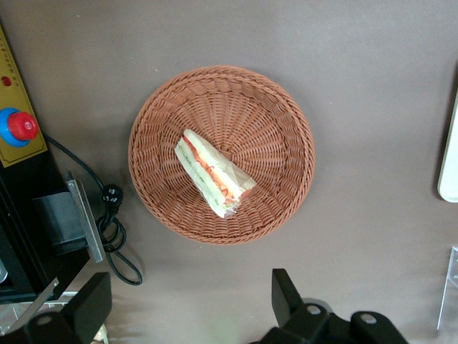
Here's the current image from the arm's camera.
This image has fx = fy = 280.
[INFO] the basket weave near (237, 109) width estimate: 0.292 m.
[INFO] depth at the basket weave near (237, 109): 0.448 m.
